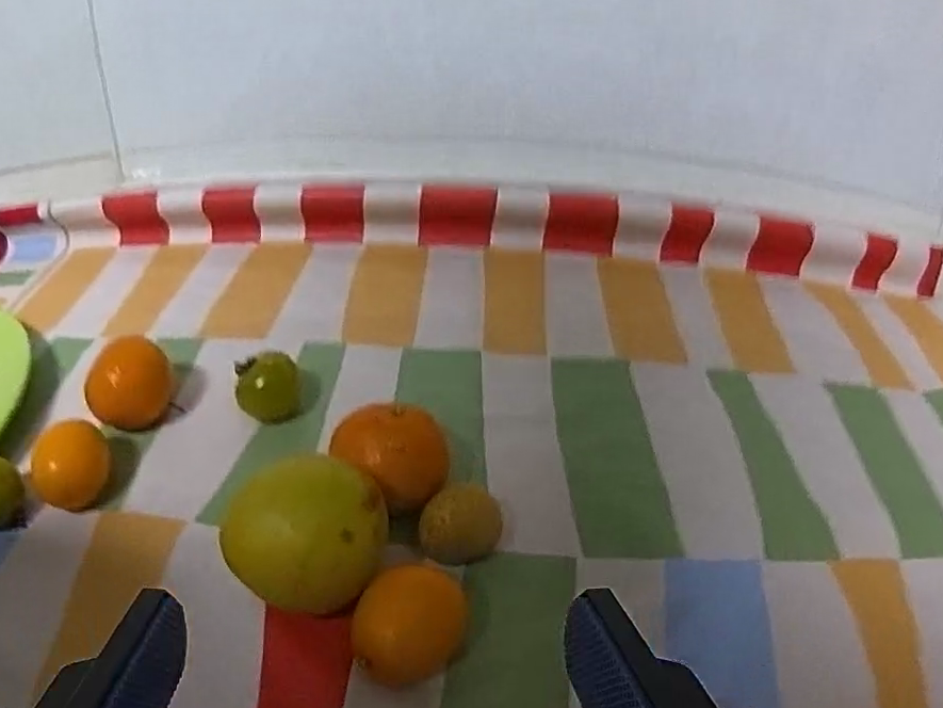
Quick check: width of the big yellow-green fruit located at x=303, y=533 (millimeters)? About 45 millimeters, judging by the image.
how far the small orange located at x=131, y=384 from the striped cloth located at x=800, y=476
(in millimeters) roughly 281 millimeters
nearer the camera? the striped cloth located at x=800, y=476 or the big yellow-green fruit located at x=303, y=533 The big yellow-green fruit, it seems.
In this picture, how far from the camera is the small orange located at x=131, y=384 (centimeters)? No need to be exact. Looks like 26 centimeters.
